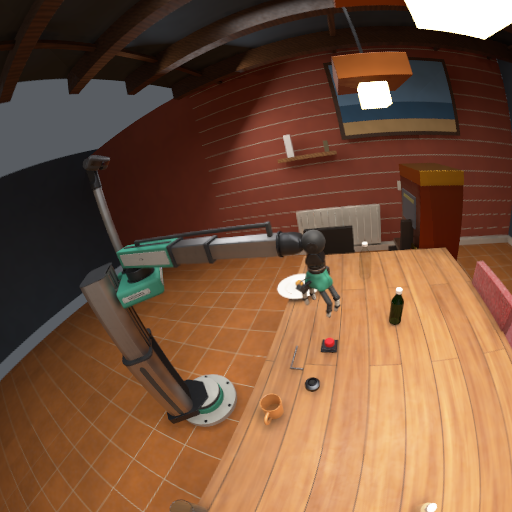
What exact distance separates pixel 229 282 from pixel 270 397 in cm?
256.4

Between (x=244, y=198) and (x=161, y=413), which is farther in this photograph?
(x=244, y=198)

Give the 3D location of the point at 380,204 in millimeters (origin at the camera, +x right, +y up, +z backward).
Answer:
(1737, 718, -2775)

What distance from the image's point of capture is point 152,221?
433.9 centimetres

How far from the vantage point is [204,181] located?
3.534 metres

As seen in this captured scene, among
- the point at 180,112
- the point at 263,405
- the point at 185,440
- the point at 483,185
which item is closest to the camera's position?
the point at 263,405

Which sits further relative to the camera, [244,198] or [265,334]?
[244,198]

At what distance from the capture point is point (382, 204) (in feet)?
9.070

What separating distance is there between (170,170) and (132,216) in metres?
1.630

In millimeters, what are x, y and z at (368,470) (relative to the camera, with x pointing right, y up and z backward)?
(316, -603, -372)

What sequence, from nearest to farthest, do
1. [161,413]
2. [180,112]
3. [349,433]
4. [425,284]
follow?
[349,433] → [425,284] → [161,413] → [180,112]

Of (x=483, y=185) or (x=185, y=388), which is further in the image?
(x=483, y=185)

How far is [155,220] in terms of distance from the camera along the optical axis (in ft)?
14.095

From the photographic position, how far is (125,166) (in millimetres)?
3937

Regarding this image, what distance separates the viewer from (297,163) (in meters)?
2.931

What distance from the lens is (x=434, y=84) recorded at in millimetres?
1638

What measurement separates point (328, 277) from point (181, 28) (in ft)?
7.594

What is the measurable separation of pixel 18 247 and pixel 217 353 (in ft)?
15.121

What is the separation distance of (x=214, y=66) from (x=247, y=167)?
1.569 meters

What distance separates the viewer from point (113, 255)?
5.119m

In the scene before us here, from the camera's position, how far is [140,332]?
1.074 metres

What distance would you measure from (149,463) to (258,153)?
3672 millimetres

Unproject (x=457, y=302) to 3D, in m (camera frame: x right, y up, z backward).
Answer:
(1.013, -0.234, -0.802)
